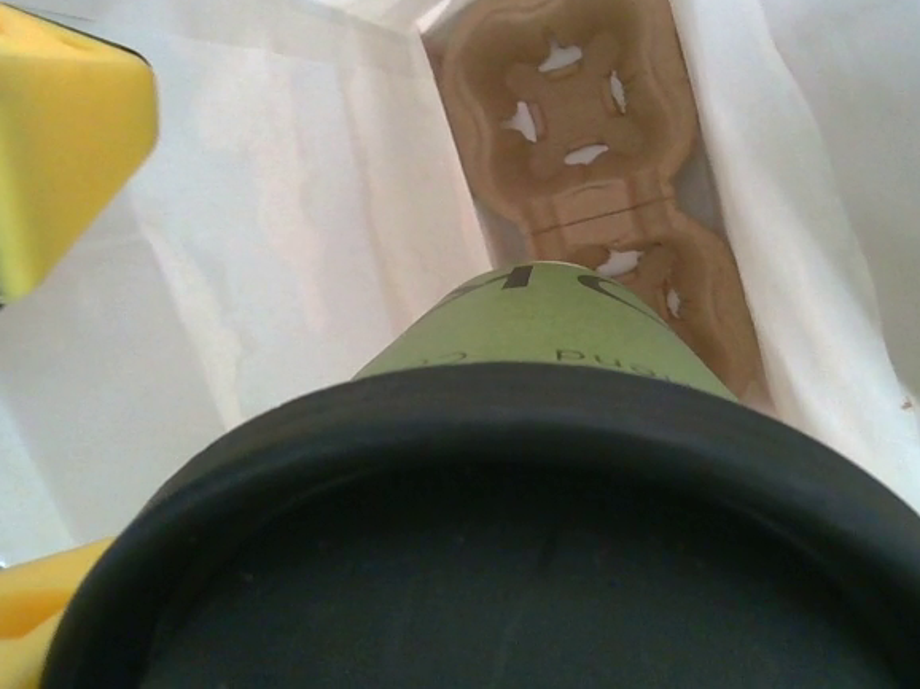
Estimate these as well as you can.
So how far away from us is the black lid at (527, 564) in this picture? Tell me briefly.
Estimated at 5 cm.
